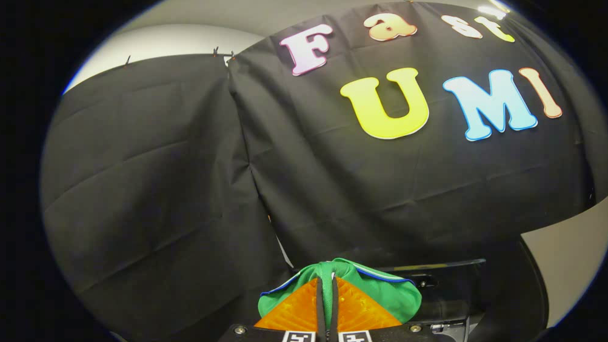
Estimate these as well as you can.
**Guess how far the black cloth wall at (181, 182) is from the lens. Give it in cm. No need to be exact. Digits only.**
61

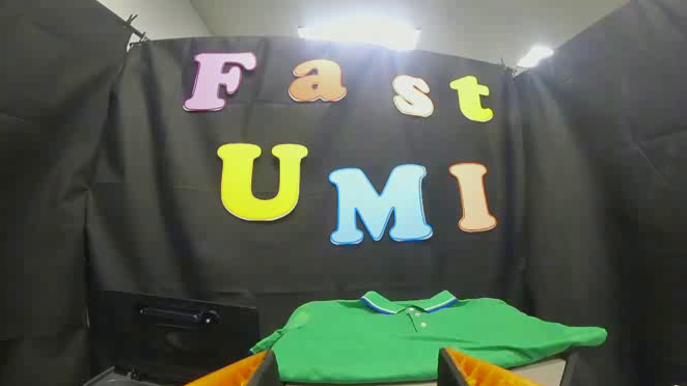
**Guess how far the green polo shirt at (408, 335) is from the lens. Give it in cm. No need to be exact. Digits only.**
41

